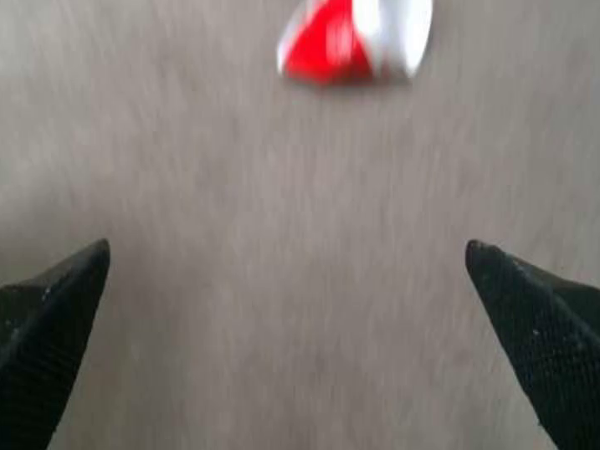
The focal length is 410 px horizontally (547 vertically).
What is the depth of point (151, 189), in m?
0.260
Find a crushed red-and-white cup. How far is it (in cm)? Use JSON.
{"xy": [361, 20], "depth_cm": 28.5}
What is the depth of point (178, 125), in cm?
27.7
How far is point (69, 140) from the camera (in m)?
0.281
